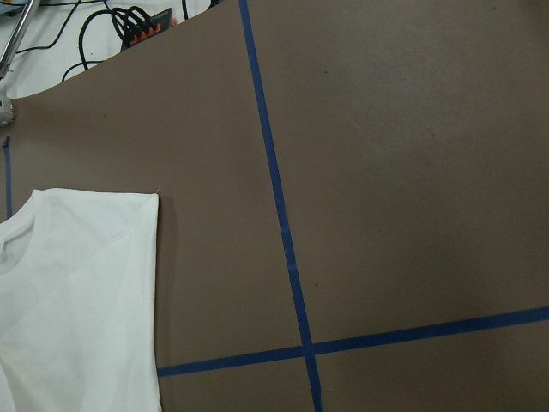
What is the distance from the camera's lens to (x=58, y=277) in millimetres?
502

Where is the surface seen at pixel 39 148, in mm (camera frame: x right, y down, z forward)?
(-331, -78, 556)

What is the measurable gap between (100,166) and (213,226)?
18.9 centimetres

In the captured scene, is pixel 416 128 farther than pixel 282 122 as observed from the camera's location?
No

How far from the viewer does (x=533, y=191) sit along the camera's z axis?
0.324 metres

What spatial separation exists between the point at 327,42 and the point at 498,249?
260 millimetres

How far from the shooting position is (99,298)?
471 millimetres

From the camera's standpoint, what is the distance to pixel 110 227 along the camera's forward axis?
1.585 feet

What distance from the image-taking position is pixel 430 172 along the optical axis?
14.04 inches

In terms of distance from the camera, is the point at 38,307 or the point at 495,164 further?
the point at 38,307

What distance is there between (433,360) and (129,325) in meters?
0.315

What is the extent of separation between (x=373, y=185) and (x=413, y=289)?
100 millimetres

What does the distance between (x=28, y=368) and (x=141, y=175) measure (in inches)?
11.13

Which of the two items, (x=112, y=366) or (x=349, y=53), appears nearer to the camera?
(x=349, y=53)

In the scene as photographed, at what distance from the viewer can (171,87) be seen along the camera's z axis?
0.486m

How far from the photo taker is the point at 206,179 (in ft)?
1.461

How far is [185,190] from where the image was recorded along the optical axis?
0.453 m

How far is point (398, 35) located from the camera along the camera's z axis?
15.28 inches

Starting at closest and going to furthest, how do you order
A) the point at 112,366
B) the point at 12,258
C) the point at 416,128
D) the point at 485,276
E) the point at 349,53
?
the point at 485,276
the point at 416,128
the point at 349,53
the point at 112,366
the point at 12,258

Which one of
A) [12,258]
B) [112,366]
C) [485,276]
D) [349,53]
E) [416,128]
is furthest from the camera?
[12,258]

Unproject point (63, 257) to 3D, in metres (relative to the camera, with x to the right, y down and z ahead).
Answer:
(-0.269, 0.068, 0.504)

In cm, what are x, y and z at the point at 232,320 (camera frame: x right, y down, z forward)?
(-4.4, 11.8, 40.5)

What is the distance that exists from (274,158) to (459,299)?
219mm
